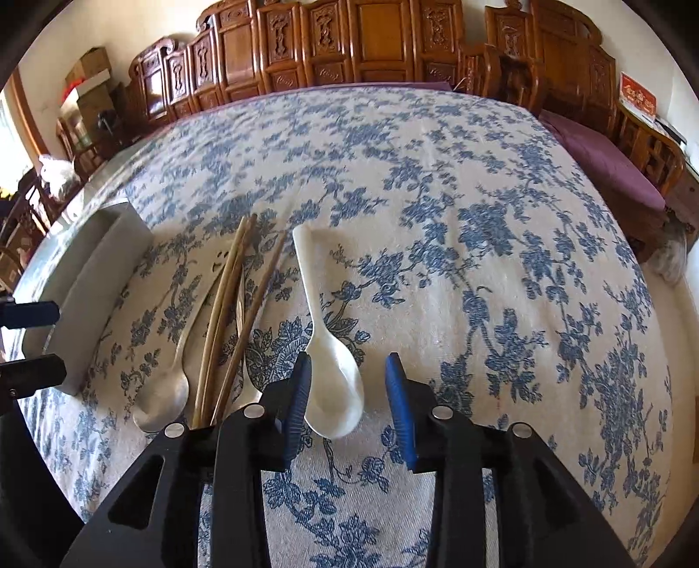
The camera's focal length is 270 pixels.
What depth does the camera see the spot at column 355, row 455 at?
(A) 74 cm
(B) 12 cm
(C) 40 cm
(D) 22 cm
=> B
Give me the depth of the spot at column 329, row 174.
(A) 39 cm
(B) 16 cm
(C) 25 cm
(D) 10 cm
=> C
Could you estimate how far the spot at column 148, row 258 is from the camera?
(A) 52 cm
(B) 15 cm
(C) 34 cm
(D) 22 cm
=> D
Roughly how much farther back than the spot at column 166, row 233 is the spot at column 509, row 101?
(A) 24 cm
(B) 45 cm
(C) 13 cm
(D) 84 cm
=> A
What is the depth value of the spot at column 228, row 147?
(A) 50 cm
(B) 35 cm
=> B
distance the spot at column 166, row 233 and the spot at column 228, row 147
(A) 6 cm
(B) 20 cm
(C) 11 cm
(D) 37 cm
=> B
